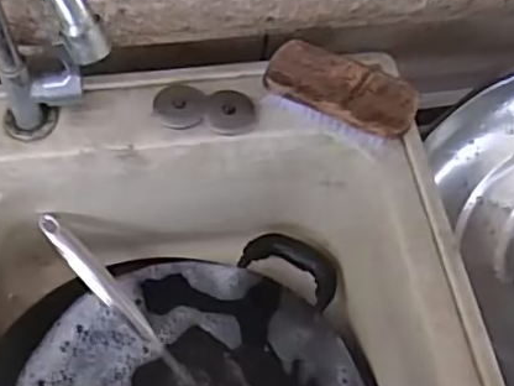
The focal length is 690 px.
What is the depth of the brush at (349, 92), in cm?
60.6
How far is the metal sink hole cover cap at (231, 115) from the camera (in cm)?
61.6
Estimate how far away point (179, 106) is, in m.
0.609
